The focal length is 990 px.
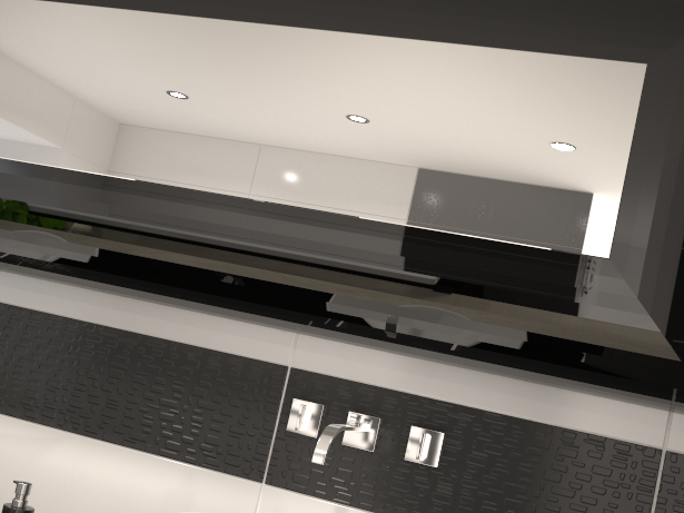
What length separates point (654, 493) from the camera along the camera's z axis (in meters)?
2.02

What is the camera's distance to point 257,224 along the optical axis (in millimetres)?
2130

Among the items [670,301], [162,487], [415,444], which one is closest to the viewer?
[670,301]

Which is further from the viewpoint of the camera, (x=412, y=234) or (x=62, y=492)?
(x=62, y=492)

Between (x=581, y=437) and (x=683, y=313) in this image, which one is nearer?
(x=683, y=313)

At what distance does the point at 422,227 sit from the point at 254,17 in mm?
632

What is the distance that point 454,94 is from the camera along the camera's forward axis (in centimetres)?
204

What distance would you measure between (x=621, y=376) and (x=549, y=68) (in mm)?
631

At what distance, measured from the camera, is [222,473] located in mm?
2326

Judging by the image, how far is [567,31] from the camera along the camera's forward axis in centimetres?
199

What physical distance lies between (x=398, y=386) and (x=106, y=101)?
0.94 meters

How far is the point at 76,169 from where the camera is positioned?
2.29 m

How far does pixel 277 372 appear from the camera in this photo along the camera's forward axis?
91.5 inches

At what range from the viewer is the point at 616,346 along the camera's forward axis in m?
1.89

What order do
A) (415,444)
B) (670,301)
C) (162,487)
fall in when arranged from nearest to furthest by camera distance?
1. (670,301)
2. (415,444)
3. (162,487)

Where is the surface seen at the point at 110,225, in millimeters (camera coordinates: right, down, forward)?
(-525, -70, 2255)

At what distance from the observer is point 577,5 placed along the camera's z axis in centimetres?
201

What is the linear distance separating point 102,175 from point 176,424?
62 centimetres

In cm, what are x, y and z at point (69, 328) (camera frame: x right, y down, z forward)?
(-69, 18, 252)

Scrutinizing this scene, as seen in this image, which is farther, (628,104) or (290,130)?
(290,130)

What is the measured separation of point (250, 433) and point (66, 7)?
1103mm

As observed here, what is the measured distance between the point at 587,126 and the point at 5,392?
5.24ft

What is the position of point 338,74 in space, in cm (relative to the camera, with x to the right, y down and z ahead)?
(-1, -39, 212)
